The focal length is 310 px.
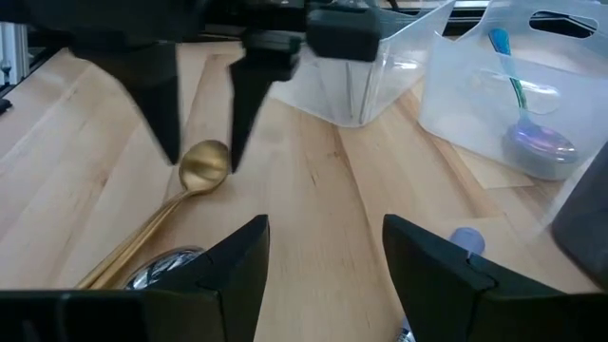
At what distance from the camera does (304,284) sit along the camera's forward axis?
171 mm

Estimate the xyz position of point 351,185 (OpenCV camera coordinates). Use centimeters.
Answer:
(3.7, 0.9, 22.8)

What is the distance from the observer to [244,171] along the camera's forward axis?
0.24m

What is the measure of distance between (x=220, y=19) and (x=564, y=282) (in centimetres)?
23.4

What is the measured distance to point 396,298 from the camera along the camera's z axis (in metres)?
0.17

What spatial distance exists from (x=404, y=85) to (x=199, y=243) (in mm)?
241

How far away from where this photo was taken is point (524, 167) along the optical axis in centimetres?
23.5

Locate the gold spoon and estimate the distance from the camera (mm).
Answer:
[205,166], 215 mm

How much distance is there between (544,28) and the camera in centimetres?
46.2

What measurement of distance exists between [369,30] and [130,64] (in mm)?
113

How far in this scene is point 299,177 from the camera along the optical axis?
23.4 cm

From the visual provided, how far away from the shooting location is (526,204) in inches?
8.51

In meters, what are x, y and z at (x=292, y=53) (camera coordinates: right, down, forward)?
(-0.005, -0.059, 0.152)

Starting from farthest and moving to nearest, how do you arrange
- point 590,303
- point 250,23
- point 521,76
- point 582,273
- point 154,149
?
point 154,149
point 521,76
point 582,273
point 250,23
point 590,303

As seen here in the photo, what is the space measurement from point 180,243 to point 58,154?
151 mm

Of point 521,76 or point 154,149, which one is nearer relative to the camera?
point 521,76

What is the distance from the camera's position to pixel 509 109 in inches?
8.51

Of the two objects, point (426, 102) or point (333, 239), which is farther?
point (426, 102)
